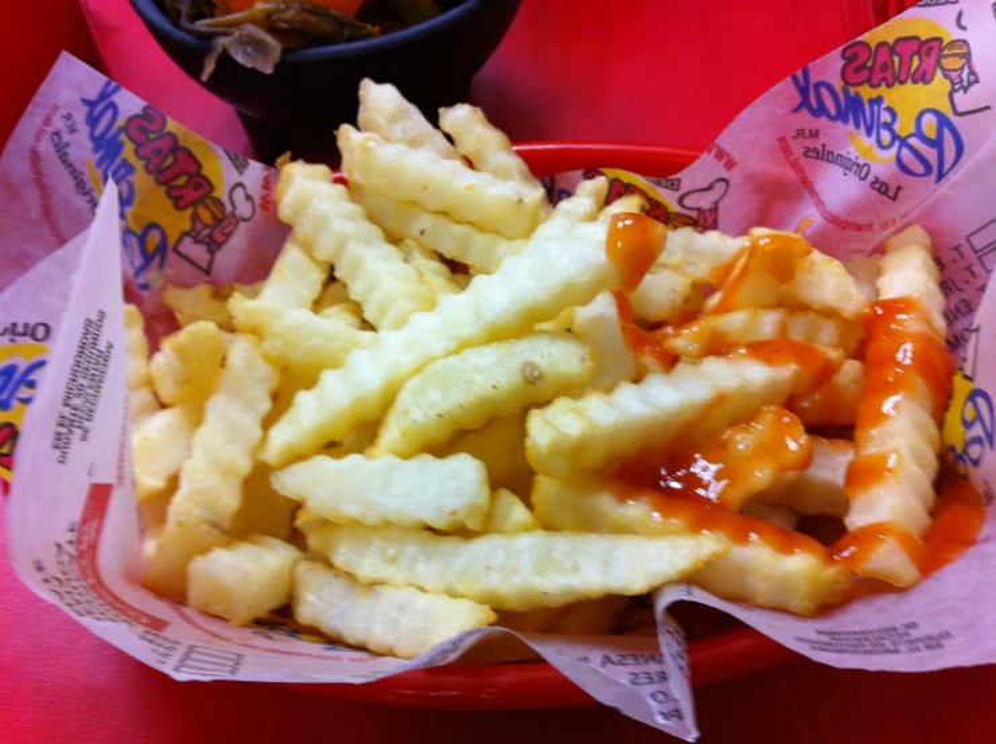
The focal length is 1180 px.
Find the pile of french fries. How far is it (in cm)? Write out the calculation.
Position in the image: (516, 404)
Opposite edges: (132, 411), (940, 404)
Span in the image = √((940 − 132)² + (411 − 404)²) = 808 px
Real span ≈ 16.6 cm
Depth = focal length × real span / span in the image = 1180 × 16.6 / 808 = 24.2 cm
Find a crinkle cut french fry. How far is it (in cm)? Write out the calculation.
Position in the image: (516, 561)
Opposite edges: (310, 541), (722, 553)
Span in the image = √((722 − 310)² + (553 − 541)²) = 412 px
Real span ≈ 7.8 cm
Depth = focal length × real span / span in the image = 1180 × 7.8 / 412 = 22.3 cm
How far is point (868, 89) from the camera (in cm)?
30.0
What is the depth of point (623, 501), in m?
0.235
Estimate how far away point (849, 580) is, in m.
0.231
